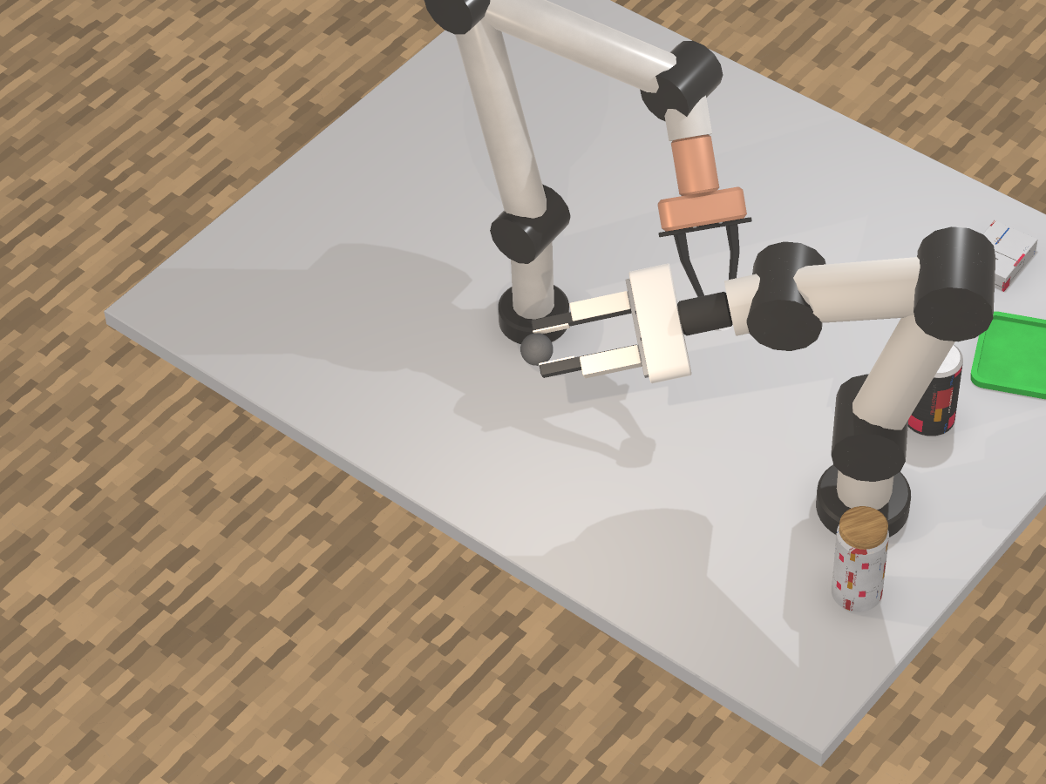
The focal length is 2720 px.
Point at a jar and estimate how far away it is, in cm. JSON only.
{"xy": [860, 558], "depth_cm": 324.4}
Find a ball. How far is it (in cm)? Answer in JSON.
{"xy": [536, 348], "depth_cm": 328.1}
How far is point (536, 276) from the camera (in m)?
3.563
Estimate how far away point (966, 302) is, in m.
3.067
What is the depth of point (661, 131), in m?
3.910
